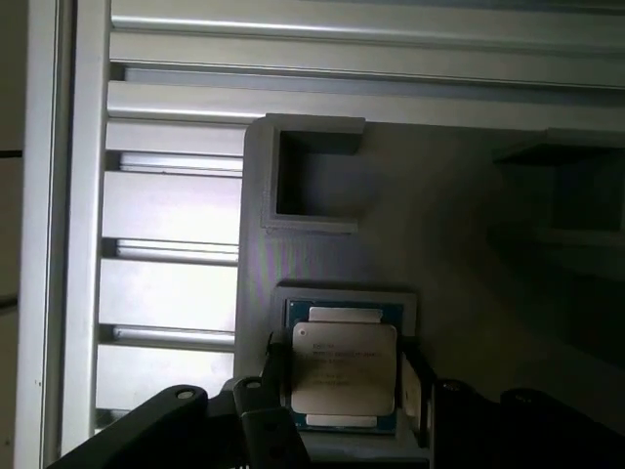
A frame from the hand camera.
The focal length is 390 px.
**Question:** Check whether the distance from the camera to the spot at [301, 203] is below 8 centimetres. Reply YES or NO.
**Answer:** NO

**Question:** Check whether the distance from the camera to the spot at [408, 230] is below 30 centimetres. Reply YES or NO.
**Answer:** YES

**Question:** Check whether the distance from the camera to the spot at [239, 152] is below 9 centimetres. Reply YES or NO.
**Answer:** NO

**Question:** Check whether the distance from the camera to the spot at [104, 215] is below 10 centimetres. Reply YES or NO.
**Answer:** NO

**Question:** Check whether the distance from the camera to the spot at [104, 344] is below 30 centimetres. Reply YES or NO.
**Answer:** YES

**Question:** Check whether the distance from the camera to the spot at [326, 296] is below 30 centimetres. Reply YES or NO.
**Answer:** YES

